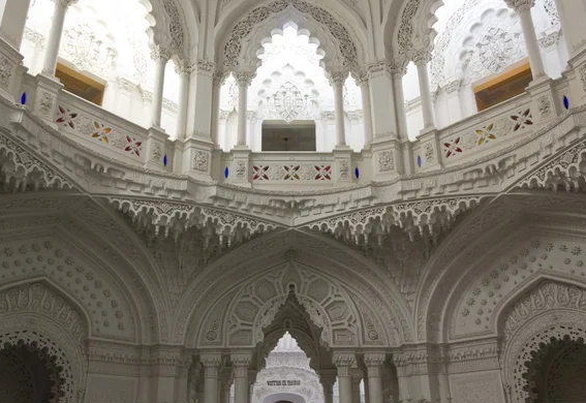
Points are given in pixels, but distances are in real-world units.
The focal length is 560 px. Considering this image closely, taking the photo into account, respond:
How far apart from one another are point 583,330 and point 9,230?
823cm

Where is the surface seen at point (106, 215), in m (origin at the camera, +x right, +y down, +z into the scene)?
(-2.76, 0.21, 8.34)

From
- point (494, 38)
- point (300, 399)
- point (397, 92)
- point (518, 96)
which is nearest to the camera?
point (518, 96)

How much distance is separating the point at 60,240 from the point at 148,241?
4.27ft

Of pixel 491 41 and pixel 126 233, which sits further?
pixel 491 41

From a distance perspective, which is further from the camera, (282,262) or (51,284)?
(282,262)

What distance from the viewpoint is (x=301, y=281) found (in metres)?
9.96

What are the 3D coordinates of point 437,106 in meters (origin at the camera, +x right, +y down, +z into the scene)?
(3.27, -2.14, 12.78)

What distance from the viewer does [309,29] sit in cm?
1108

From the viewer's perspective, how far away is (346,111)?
13.7 metres

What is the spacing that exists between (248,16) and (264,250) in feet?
15.2

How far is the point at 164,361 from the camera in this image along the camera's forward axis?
29.2 feet

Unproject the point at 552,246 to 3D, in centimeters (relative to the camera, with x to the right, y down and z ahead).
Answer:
(384, 66, 838)

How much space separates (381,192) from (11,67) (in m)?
5.51

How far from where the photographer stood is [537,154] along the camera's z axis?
758cm

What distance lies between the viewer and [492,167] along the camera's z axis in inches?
318

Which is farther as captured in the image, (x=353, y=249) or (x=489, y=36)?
(x=489, y=36)

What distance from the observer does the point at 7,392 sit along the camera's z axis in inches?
375

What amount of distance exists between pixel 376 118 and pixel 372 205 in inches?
76.7

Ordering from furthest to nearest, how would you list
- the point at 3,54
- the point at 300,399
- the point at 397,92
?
1. the point at 300,399
2. the point at 397,92
3. the point at 3,54

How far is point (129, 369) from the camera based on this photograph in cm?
888

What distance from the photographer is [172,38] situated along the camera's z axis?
10.2 m

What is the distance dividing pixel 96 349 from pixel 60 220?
6.78 ft
